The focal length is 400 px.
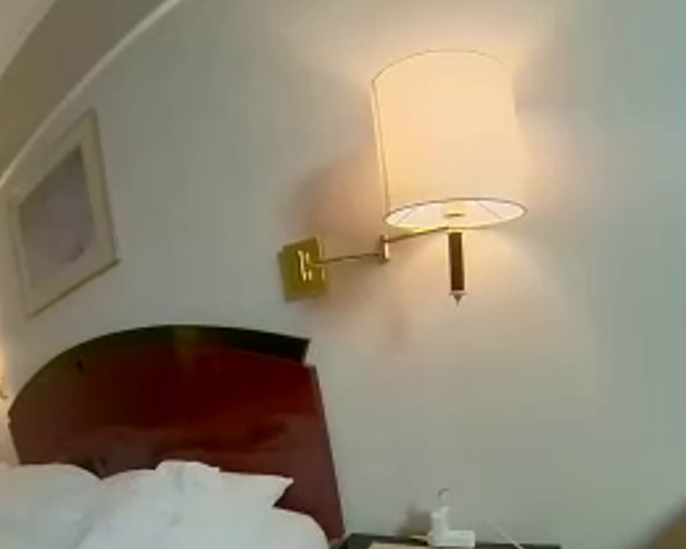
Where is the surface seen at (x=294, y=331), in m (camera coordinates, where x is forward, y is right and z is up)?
(1.013, -0.121, -0.138)

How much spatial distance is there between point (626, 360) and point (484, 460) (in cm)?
35.8

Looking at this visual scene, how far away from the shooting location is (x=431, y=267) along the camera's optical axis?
0.90m

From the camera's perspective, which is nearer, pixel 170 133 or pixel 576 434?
pixel 576 434

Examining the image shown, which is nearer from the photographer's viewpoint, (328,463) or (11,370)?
(328,463)

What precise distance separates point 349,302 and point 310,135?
41.8 centimetres

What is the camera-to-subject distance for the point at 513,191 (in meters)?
0.67

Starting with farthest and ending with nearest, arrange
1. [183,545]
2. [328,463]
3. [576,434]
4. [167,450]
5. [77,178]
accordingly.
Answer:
1. [77,178]
2. [167,450]
3. [328,463]
4. [576,434]
5. [183,545]

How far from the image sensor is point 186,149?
3.912ft

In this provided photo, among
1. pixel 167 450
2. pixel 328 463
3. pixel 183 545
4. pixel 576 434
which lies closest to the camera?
pixel 183 545

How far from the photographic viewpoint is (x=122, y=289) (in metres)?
1.28

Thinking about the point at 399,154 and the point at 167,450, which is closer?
the point at 399,154

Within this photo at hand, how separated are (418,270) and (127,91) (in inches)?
45.87

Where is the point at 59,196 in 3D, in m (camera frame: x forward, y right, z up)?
(1.478, -1.120, 0.405)

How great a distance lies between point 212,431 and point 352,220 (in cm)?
70.6

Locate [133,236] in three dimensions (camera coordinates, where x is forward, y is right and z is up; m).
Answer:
(1.270, -0.678, 0.164)

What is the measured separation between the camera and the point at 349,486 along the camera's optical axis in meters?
0.92

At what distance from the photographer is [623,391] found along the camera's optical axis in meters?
0.73

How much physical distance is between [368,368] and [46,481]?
4.025ft

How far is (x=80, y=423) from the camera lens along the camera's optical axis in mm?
1372

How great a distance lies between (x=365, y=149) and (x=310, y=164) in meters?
0.14

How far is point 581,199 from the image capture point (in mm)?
802

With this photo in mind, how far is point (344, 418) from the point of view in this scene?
0.94m
